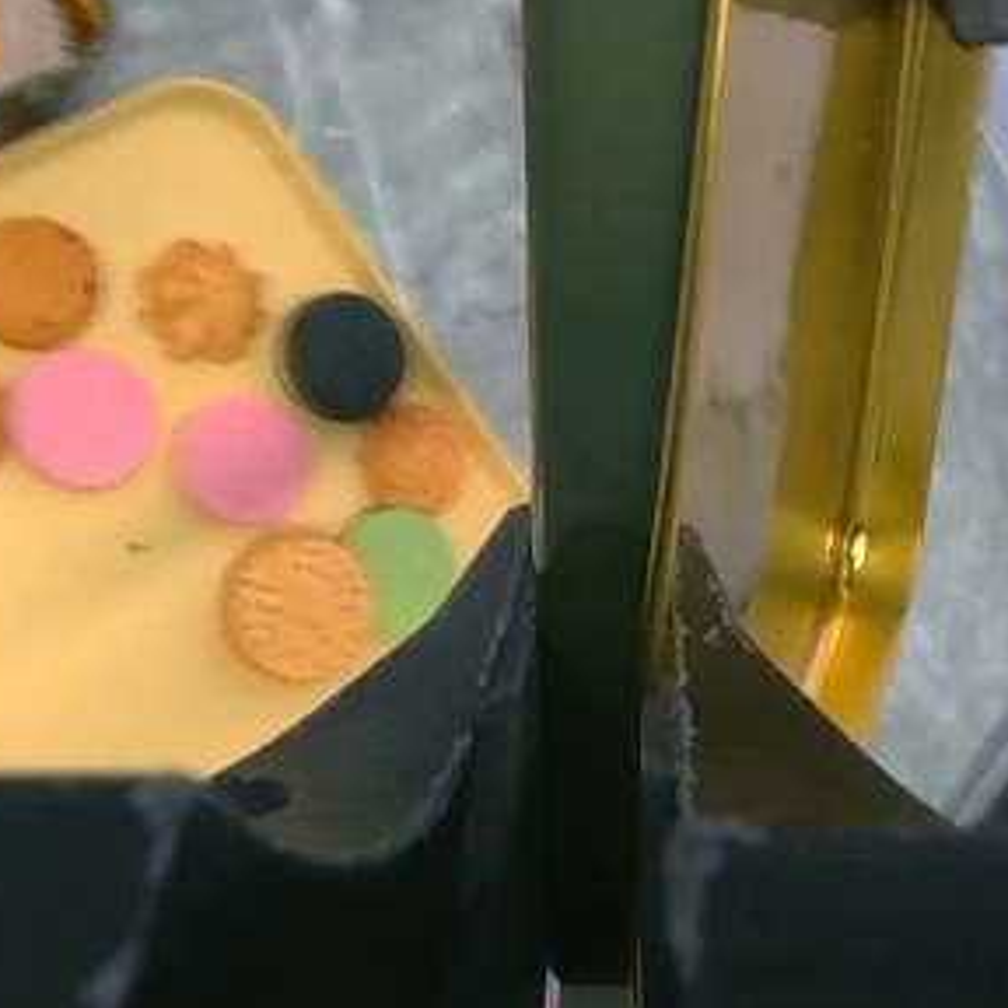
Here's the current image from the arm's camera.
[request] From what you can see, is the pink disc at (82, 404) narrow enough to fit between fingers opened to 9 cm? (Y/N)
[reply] Y
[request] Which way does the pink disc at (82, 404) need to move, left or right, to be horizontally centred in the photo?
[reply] right
